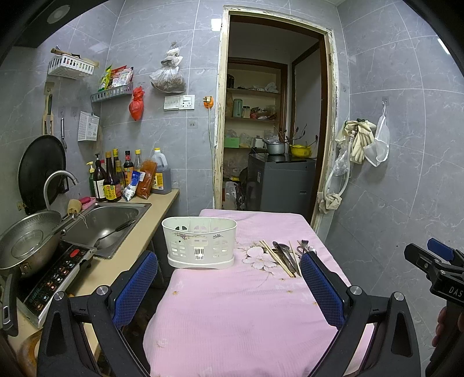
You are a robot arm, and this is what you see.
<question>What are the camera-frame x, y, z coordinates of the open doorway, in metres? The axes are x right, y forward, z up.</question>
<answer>[0.604, 2.141, 0.935]</answer>
